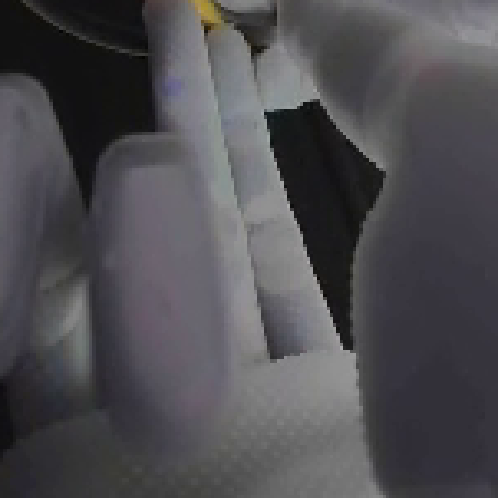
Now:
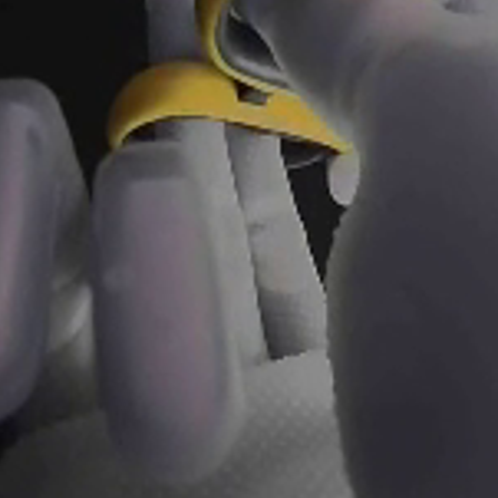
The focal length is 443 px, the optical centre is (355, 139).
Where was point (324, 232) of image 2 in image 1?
[311, 228]
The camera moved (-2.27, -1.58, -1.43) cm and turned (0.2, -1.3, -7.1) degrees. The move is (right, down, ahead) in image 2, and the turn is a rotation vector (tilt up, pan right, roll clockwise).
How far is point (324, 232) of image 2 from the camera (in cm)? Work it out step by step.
Same point in image 1: (311, 228)
Lens distortion: too large to triangulate
Estimated depth ~ 86.3 cm
